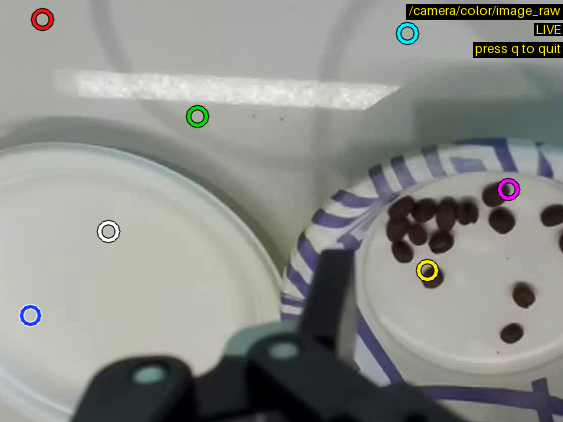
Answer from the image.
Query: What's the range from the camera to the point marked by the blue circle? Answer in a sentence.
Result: The point marked by the blue circle sits 33.9 cm from the camera.
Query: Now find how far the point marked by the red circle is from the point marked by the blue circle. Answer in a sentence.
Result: The segment joining the point marked by the blue circle and the point marked by the red circle has a length of 13.0 cm.
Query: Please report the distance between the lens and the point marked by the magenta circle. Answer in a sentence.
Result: Seen from the camera, the point marked by the magenta circle lies at a depth of 26.5 cm.
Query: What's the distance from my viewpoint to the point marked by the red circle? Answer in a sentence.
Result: The range from the camera to the point marked by the red circle is 27.3 cm.
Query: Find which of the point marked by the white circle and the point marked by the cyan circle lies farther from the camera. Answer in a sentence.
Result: Depth comparison of the point marked by the white circle and the point marked by the cyan circle: the farther is the point marked by the white circle.
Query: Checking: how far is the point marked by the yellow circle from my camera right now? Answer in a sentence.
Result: In camera coordinates, the point marked by the yellow circle has a depth of 29.0 cm.
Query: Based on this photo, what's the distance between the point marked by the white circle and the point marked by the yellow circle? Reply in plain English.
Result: Straight-line distance, the point marked by the white circle to the point marked by the yellow circle: 12.6 cm.
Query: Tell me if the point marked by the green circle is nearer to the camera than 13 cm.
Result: no
